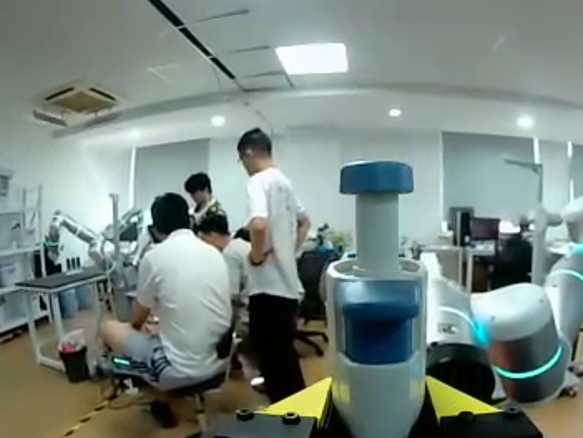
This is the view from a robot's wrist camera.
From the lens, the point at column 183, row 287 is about 147 centimeters away.
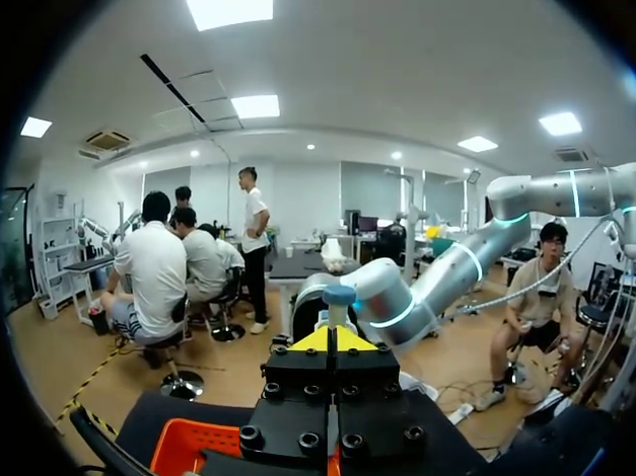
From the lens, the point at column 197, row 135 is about 293 centimeters away.
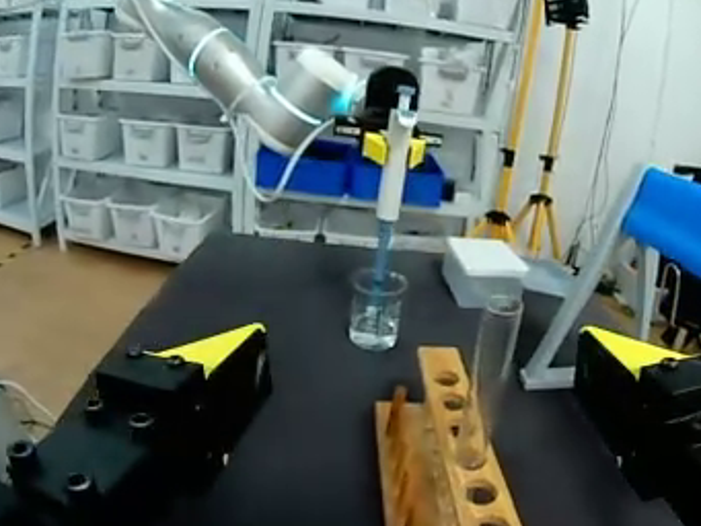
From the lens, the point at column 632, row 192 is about 36 centimeters away.
